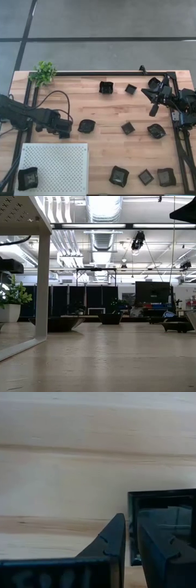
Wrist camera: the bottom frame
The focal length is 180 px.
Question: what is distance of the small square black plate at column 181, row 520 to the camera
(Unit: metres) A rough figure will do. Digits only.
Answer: 0.13

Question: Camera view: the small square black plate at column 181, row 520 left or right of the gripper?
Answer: right

